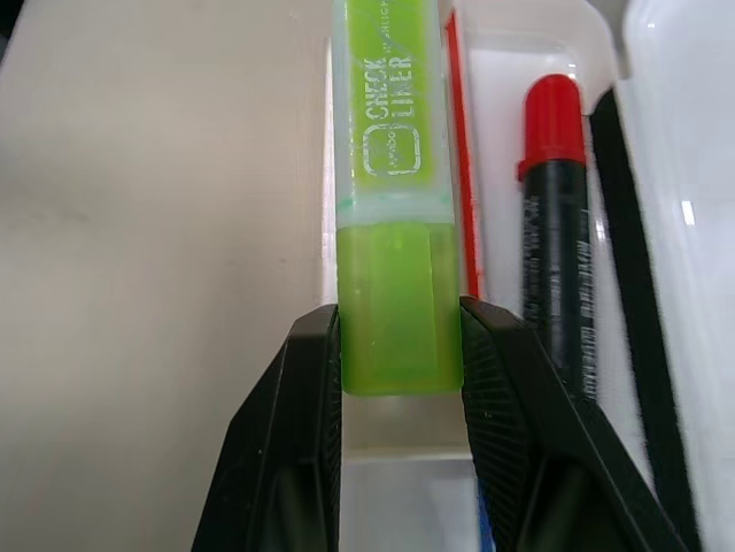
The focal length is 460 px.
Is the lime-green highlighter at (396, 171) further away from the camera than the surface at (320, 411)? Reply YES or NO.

YES

